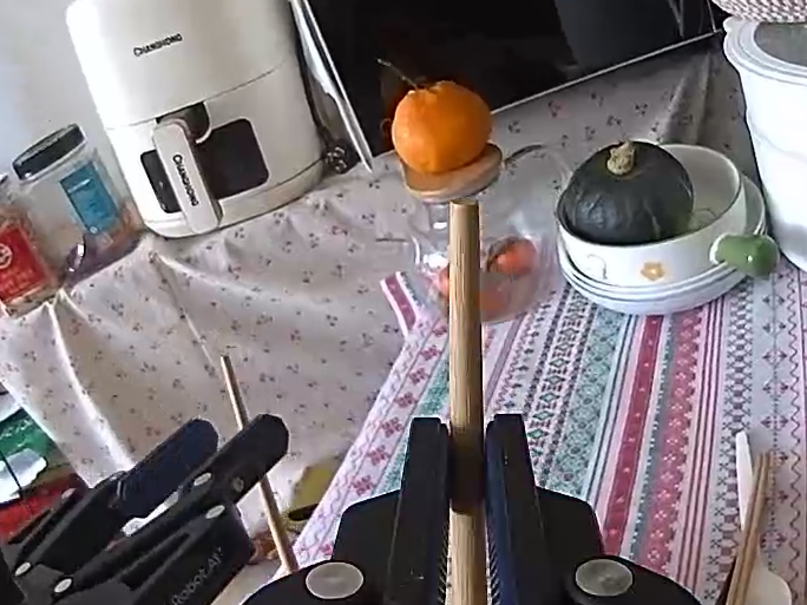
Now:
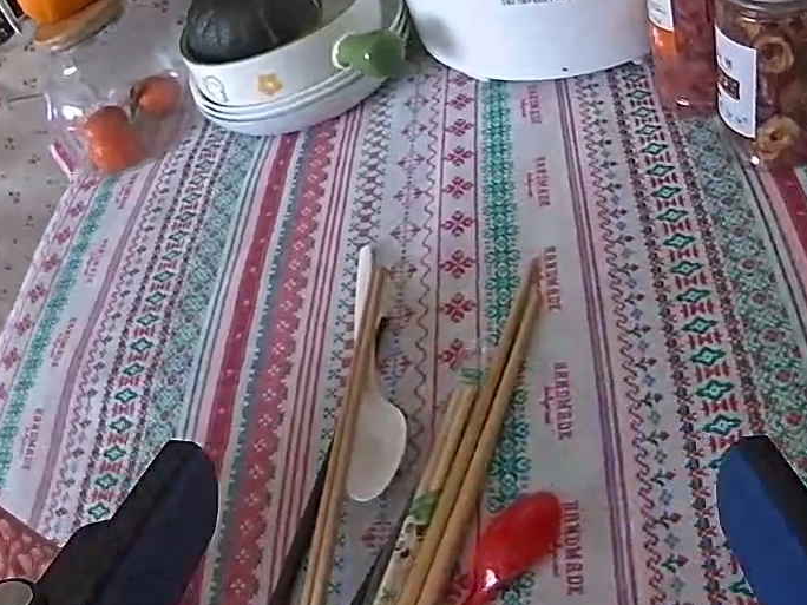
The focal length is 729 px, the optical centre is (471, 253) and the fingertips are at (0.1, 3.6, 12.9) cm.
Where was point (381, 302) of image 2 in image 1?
[761, 485]
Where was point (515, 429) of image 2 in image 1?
out of view
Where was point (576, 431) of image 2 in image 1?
out of view
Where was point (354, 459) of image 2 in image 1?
out of view
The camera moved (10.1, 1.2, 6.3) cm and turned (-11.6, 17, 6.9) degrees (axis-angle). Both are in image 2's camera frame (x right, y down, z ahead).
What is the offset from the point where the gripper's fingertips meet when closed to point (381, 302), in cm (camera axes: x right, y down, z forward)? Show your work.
Same point in image 1: (761, 485)
Lens distortion: too large to triangulate
Depth by eye: about 35.3 cm
Right of the camera = (x - centre x) * depth / focal length = (381 - 471) * 35.3 / 729 = -4.4 cm
Down from the camera = (y - centre y) * depth / focal length = (302 - 253) * 35.3 / 729 = 2.4 cm
Offset = (right, down, depth) - fingertips = (-4.4, 2.4, 35.3) - (0.1, 3.6, 12.9) = (-4.5, -1.2, 22.4) cm
Is that point where the fingertips would close? no
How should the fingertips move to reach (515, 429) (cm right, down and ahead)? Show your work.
Same point in image 1: out of view, so can't triangulate
Depth by eye: about 30.9 cm
Right of the camera = (x - centre x) * depth / focal length = (515 - 471) * 30.9 / 729 = 1.9 cm
Down from the camera = (y - centre y) * depth / focal length = (429 - 253) * 30.9 / 729 = 7.5 cm
Offset = (right, down, depth) - fingertips = (1.9, 7.5, 30.9) - (0.1, 3.6, 12.9) = (1.8, 3.9, 18.0) cm
Is that point where the fingertips would close? no
